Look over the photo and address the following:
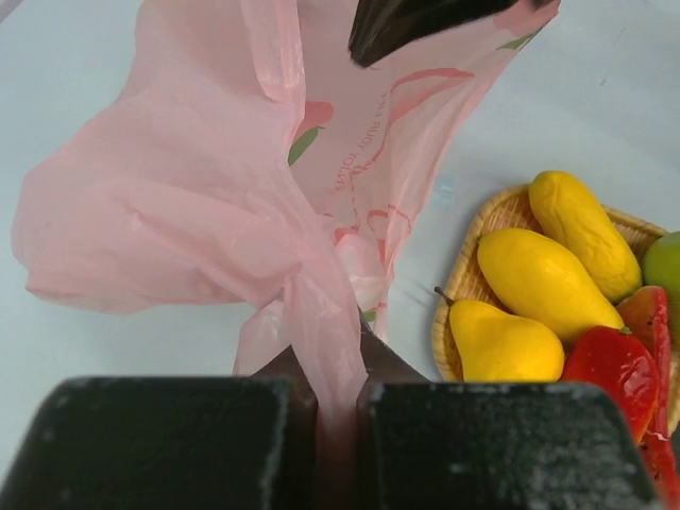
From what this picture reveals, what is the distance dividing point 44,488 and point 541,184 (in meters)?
0.351

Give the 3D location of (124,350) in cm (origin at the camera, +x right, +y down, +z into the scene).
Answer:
(-18.9, 7.9, 35.6)

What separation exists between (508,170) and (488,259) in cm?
10.7

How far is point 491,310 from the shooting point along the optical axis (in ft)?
1.027

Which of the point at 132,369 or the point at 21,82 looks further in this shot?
the point at 21,82

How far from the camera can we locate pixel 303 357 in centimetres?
9.1

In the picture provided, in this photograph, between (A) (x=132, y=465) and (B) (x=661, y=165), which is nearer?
(A) (x=132, y=465)

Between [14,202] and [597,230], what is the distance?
50.7 centimetres

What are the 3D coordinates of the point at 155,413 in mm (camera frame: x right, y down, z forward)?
(-15, 13, 33)

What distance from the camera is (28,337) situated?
35.9cm

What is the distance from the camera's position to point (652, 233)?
0.346m

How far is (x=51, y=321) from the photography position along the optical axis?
1.186ft

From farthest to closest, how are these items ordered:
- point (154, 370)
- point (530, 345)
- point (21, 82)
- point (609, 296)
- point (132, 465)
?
point (21, 82) > point (154, 370) > point (609, 296) > point (530, 345) > point (132, 465)

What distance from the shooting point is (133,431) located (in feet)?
0.106

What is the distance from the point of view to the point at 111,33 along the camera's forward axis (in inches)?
16.68

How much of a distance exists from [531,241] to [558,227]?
0.031 metres

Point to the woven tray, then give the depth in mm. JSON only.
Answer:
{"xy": [459, 266], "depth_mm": 344}

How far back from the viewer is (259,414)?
0.034 m
